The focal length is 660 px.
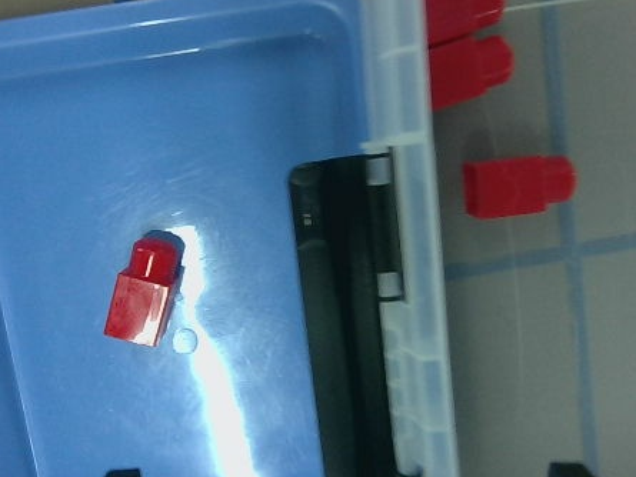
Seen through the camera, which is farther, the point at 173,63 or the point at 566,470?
the point at 173,63

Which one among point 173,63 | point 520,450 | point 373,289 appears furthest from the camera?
point 520,450

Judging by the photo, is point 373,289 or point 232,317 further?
point 232,317

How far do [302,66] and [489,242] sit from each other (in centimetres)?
15.4

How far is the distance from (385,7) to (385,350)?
0.123 metres

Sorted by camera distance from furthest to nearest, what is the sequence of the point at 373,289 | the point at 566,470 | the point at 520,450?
1. the point at 520,450
2. the point at 373,289
3. the point at 566,470

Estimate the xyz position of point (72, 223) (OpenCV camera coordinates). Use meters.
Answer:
(-0.147, -0.009, 0.390)

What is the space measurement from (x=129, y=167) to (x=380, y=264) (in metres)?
0.205

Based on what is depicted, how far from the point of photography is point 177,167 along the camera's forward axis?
389mm

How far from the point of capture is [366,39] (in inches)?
9.18

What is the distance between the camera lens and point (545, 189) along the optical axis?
36.7 centimetres

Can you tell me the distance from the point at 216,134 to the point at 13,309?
0.163 m

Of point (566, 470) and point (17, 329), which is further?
point (17, 329)

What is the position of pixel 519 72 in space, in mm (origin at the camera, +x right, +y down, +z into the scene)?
(117, -97, 392)

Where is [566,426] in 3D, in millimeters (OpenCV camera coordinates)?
(158, 119, 427)

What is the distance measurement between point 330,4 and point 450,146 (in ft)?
0.354

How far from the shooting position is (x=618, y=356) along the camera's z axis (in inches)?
16.64

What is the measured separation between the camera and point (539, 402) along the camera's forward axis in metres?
0.424

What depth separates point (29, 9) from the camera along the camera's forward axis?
37.3cm

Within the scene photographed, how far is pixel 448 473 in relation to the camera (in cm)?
24.1

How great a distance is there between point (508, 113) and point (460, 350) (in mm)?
146

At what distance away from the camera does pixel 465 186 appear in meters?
0.386

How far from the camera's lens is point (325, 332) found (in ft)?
0.835
